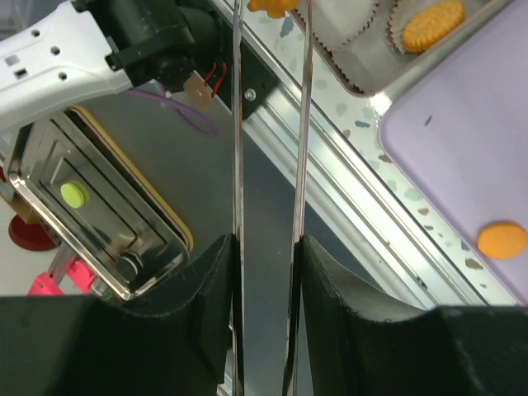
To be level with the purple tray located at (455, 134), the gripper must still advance 167 mm.
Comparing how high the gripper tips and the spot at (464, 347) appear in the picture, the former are higher.
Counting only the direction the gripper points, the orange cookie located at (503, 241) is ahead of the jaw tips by 95 mm.
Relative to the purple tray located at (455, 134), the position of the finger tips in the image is lower.
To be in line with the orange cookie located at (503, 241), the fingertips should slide 236 mm to the right.
